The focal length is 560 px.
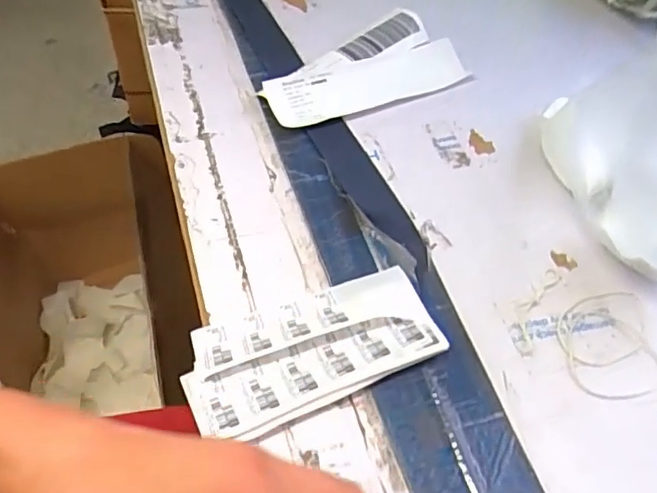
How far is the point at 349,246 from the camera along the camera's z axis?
423mm

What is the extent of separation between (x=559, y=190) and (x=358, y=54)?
0.772ft

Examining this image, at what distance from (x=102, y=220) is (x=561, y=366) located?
3.000 ft

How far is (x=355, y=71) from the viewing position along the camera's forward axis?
0.534 m

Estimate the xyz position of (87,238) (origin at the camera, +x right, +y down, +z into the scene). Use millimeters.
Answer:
(-478, -16, 1105)

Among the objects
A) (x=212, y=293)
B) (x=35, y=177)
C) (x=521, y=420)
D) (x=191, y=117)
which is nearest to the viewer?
(x=521, y=420)

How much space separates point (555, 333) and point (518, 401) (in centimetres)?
6.1

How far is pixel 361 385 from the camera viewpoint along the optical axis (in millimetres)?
348

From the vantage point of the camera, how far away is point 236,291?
0.398 metres

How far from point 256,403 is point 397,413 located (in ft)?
0.284

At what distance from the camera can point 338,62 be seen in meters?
0.537

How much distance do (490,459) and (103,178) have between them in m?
0.857

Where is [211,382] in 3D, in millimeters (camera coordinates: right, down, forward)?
(-72, 83, 343)

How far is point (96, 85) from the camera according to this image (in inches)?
65.75

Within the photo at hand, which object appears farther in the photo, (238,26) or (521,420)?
(238,26)

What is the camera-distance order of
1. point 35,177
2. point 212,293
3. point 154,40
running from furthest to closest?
point 35,177, point 154,40, point 212,293

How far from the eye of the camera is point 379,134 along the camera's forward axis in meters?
0.499

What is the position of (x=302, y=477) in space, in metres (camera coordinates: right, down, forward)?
(-0.011, 0.097, 0.236)

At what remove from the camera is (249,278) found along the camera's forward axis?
0.405 metres

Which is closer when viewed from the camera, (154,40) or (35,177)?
(154,40)

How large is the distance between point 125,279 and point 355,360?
3.214ft

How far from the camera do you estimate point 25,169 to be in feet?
3.121

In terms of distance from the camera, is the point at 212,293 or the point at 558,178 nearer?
the point at 212,293
